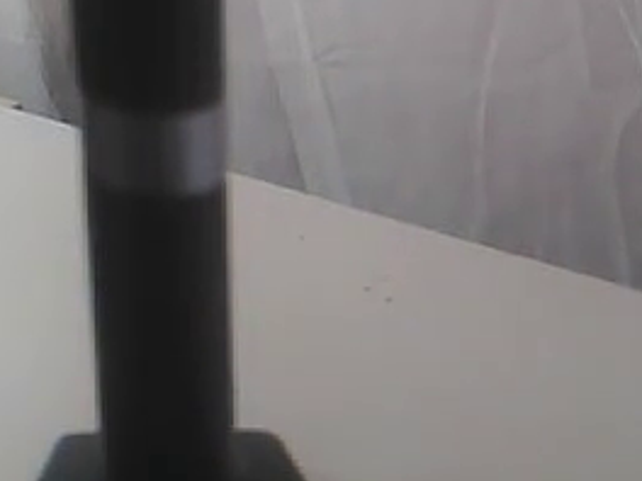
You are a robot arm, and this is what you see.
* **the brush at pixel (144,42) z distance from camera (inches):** 3.1
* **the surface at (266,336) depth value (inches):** 29.7
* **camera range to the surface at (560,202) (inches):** 34.8
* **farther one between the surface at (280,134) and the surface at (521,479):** surface at (280,134)
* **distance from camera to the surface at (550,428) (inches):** 24.6
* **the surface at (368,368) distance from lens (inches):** 27.7
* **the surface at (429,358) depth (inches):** 27.7
